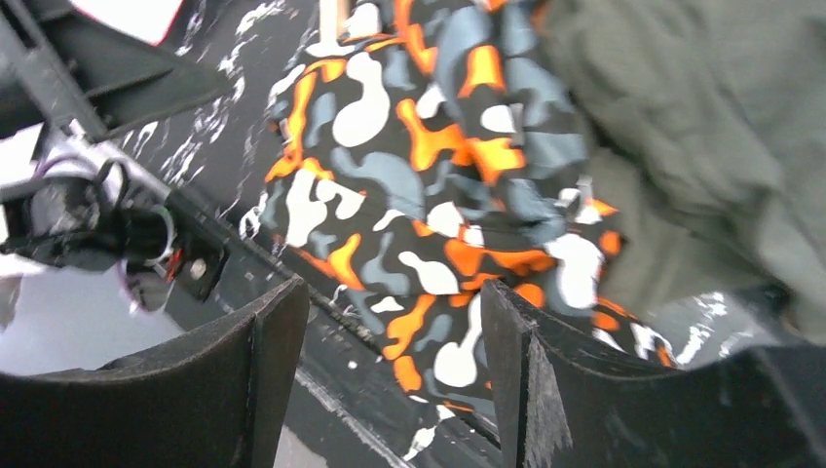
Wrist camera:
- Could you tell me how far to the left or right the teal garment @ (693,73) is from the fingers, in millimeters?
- Right: 143 mm
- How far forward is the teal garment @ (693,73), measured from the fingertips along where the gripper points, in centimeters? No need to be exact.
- 10 cm
